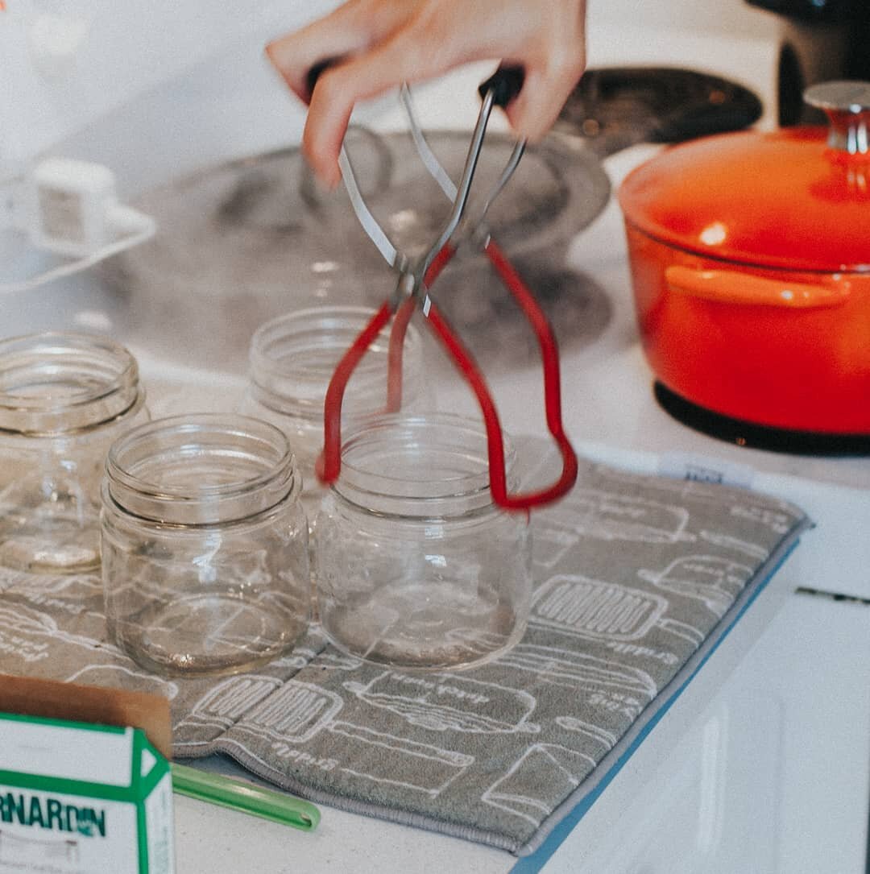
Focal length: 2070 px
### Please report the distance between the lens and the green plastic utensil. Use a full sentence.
The camera sees the green plastic utensil at a depth of 843 millimeters.

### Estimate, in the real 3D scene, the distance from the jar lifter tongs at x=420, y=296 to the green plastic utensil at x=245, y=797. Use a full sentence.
The vector from the jar lifter tongs at x=420, y=296 to the green plastic utensil at x=245, y=797 has a length of 217 millimeters.

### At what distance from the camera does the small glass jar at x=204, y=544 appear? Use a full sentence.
The camera sees the small glass jar at x=204, y=544 at a depth of 929 millimeters.

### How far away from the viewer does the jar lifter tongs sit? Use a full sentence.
The jar lifter tongs lie at roughly 854 millimeters from the camera.

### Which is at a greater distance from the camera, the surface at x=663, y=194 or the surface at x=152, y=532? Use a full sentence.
Comparing the surface at x=152, y=532 and the surface at x=663, y=194, the more distant object is the surface at x=663, y=194.

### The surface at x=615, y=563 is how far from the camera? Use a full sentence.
In camera coordinates, the surface at x=615, y=563 has a depth of 1034 millimeters.

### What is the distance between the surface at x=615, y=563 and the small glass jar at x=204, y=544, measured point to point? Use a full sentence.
The small glass jar at x=204, y=544 lies at a distance from the surface at x=615, y=563 of about 221 millimeters.

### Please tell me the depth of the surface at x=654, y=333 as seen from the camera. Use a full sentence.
The surface at x=654, y=333 has a depth from the camera of 1176 millimeters.

